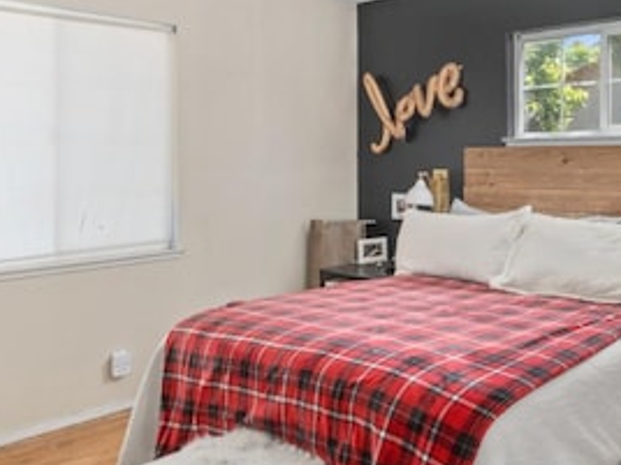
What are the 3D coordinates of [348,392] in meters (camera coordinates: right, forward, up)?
(0.12, 2.06, -0.44)

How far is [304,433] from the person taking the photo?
2.17m

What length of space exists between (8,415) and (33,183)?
1026 millimetres

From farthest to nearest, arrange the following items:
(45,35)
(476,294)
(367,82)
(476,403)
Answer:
(367,82), (45,35), (476,294), (476,403)

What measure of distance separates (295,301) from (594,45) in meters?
2.07

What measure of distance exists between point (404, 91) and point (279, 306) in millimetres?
2144

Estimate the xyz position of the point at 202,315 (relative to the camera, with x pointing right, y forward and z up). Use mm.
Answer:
(-365, 2794, -291)

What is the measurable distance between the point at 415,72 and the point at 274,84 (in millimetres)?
864

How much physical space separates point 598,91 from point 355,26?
6.05 ft

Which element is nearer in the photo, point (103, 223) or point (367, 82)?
point (103, 223)

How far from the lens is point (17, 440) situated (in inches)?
144

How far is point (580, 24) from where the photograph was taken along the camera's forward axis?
11.5 ft

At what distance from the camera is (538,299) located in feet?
9.32

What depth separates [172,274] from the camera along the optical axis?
409 centimetres

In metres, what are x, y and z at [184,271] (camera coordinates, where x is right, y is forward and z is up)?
(-0.64, 4.13, -0.19)

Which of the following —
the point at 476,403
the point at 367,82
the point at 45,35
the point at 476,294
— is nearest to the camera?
the point at 476,403

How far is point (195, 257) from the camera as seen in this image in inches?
164

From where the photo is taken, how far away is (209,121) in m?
4.12

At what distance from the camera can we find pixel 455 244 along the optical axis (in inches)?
134

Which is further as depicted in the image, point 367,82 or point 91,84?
point 367,82

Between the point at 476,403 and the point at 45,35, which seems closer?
the point at 476,403

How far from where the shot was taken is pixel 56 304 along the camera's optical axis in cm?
374

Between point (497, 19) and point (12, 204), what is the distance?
260 cm
